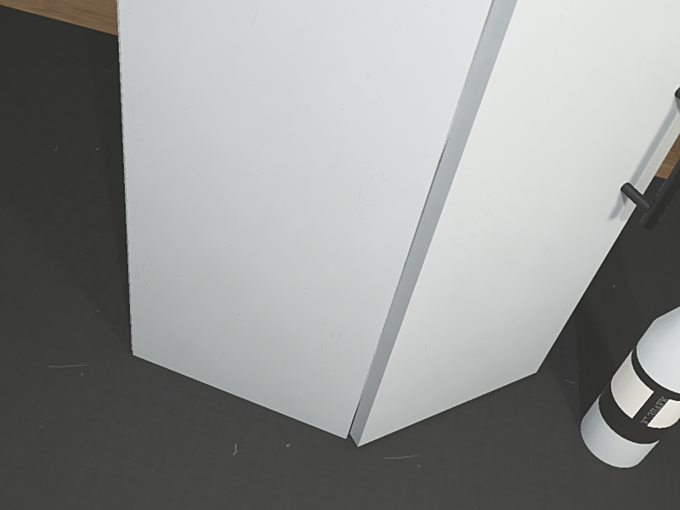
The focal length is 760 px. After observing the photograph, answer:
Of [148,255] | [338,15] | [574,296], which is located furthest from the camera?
[574,296]

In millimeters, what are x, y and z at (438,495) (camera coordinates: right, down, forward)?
(80, 195, 622)

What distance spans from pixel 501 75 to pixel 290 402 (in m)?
0.35

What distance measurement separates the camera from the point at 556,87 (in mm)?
416

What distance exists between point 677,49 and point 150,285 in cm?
40.0

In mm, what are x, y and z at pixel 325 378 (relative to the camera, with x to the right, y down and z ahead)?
(-11, 97, 598)

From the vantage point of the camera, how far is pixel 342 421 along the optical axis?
2.063 ft

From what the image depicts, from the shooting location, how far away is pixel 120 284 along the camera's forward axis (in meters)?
0.72

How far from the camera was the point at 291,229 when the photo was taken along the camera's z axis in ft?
1.65

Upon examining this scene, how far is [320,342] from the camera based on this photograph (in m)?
0.57

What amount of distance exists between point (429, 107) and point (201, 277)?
23.7 centimetres

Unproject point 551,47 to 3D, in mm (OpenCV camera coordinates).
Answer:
(108, -106, 389)

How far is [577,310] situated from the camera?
2.611 ft

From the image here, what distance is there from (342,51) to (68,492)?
0.39m

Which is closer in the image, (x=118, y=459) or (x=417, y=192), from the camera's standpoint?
(x=417, y=192)

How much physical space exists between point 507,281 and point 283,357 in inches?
7.14

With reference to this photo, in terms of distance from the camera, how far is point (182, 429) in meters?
0.62

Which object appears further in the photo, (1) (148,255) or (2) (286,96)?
(1) (148,255)

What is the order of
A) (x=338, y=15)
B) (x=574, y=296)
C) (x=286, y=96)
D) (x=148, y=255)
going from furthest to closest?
(x=574, y=296), (x=148, y=255), (x=286, y=96), (x=338, y=15)

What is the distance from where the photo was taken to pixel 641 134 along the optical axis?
19.69 inches

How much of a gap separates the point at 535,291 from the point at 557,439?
16.7 centimetres

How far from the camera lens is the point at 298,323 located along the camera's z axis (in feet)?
1.85
